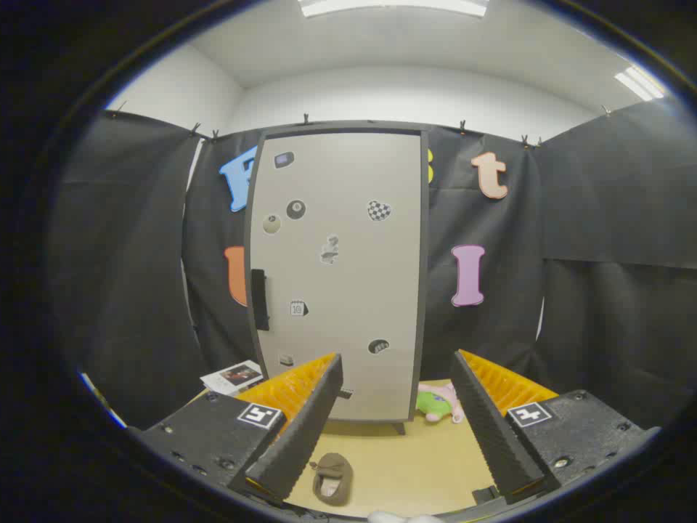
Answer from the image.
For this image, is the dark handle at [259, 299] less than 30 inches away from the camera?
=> yes
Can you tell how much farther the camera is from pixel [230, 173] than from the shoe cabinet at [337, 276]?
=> 23.7 inches
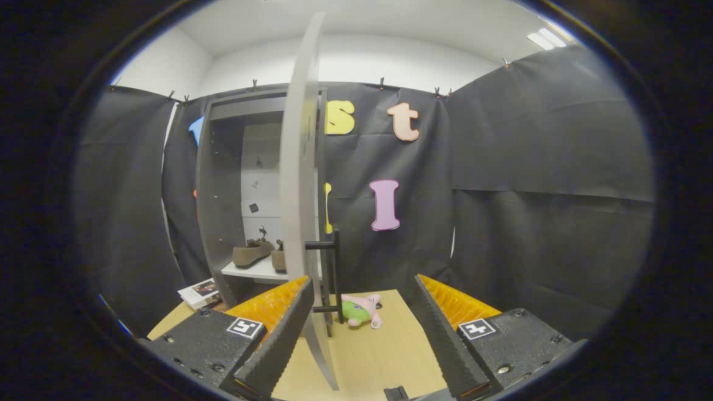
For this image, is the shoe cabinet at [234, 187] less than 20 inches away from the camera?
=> no
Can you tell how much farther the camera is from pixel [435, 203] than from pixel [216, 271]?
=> 26.9 inches
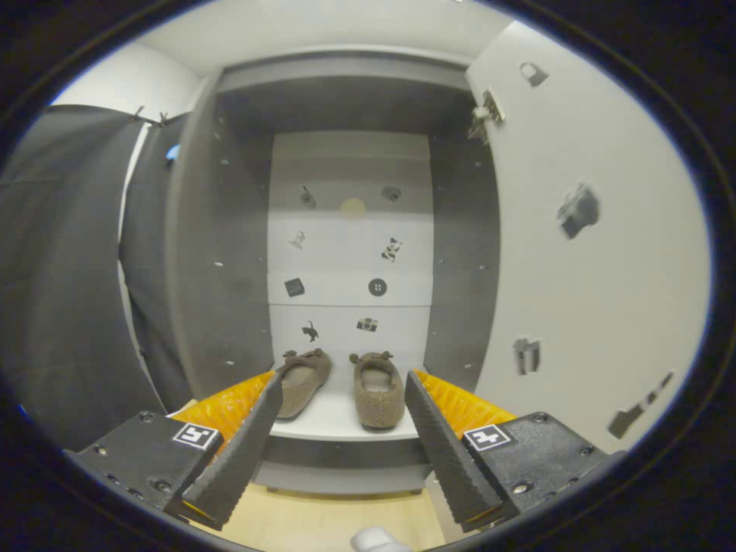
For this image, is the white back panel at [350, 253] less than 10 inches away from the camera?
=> no
